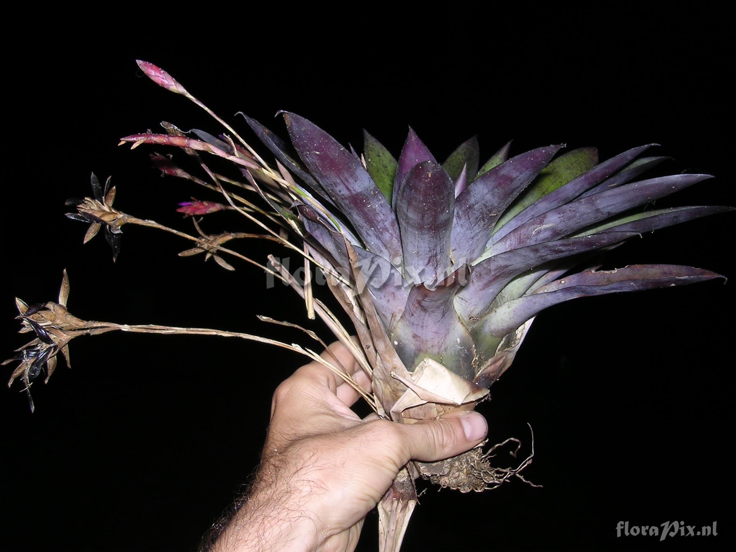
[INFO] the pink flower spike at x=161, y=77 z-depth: 31 cm
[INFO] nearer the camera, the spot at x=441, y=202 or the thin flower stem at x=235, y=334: the spot at x=441, y=202
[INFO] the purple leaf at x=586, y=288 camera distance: 36 cm
